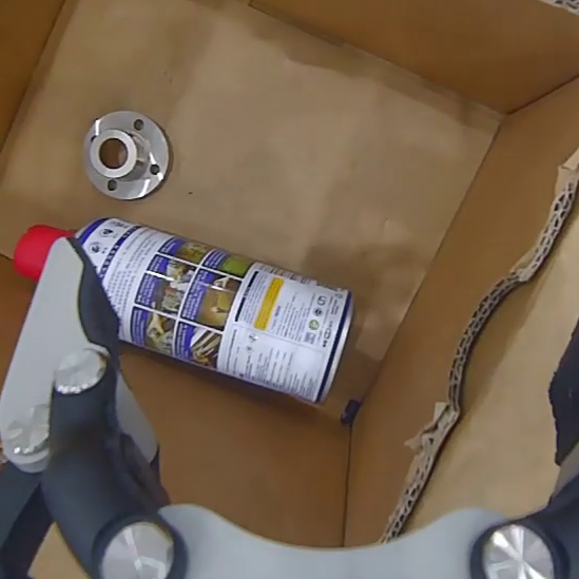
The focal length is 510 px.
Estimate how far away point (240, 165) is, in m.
0.318
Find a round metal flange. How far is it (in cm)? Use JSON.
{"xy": [127, 152], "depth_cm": 31.5}
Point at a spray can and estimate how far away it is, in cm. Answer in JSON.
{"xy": [244, 317], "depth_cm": 25.7}
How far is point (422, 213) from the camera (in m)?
0.311
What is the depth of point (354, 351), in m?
0.318
